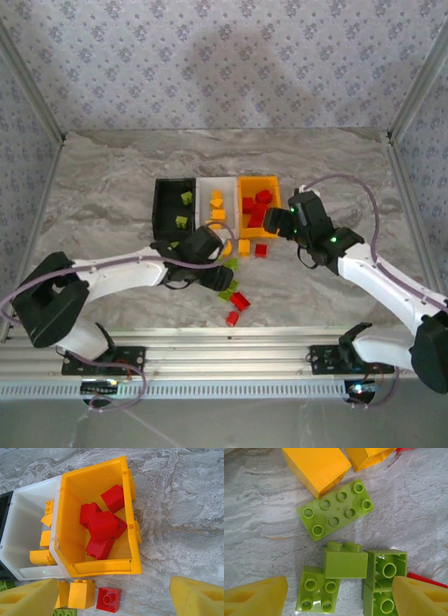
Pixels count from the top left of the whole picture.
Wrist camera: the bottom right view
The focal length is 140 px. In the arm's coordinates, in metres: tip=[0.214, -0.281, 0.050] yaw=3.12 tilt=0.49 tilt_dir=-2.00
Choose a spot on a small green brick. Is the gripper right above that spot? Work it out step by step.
Small green brick: at (344, 561)
Where the gripper would land: (337, 580)
Gap right in the image ≈ 0.006 m
Gap up in the image ≈ 0.013 m
Image right, in the arm's axes = (cos(yaw), sin(yaw)) = (cos(3.12), sin(3.12)) = (-1.000, 0.022)
Image up, in the arm's axes = (-sin(yaw), cos(yaw)) = (-0.022, -1.000)
Move = gap right × image right + gap up × image up = 0.006 × (-1.000, 0.022) + 0.013 × (-0.022, -1.000) = (-0.006, -0.013) m
New position = tip + move = (0.214, -0.281) + (-0.006, -0.013) = (0.208, -0.294) m
Length of the move = √((-0.006)² + (-0.013)²) = 0.014 m
Lined up (within 0.02 m)? 0.014 < 0.02, so yes
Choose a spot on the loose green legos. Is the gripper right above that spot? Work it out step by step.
Loose green legos: at (336, 509)
Where the gripper would land: (337, 580)
Gap right in the image ≈ 0.003 m
Gap up in the image ≈ 0.055 m
Image right, in the arm's axes = (cos(yaw), sin(yaw)) = (cos(3.12), sin(3.12)) = (-1.000, 0.022)
Image up, in the arm's axes = (-sin(yaw), cos(yaw)) = (-0.022, -1.000)
Move = gap right × image right + gap up × image up = 0.003 × (-1.000, 0.022) + 0.055 × (-0.022, -1.000) = (-0.004, -0.055) m
New position = tip + move = (0.214, -0.281) + (-0.004, -0.055) = (0.210, -0.336) m
Length of the move = √((-0.004)² + (-0.055)²) = 0.055 m
Lined up (within 0.02 m)? 0.055 ≥ 0.02, so no
